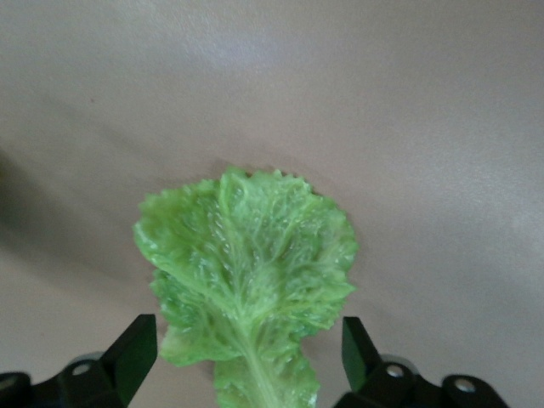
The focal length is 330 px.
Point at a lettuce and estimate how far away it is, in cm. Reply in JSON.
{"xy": [252, 252], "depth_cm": 16.7}
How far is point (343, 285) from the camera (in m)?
0.169
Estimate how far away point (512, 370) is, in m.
0.188
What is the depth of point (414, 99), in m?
0.160
